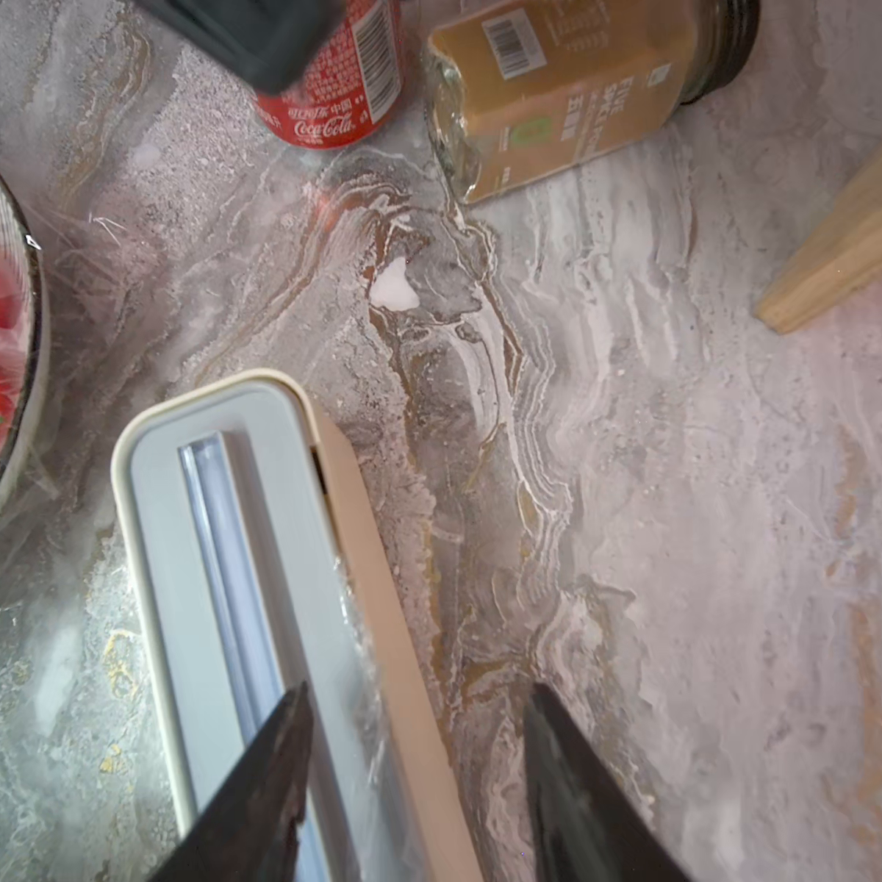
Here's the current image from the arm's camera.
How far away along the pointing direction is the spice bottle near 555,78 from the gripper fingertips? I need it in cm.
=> 12.3 cm.
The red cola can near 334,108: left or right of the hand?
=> Left.
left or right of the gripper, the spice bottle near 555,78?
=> Right.
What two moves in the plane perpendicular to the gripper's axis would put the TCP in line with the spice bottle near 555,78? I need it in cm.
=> Right: 4.3 cm, then up: 11.1 cm.
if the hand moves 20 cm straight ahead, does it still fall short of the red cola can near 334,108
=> No.
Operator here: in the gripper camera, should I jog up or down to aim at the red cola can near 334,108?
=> Up.
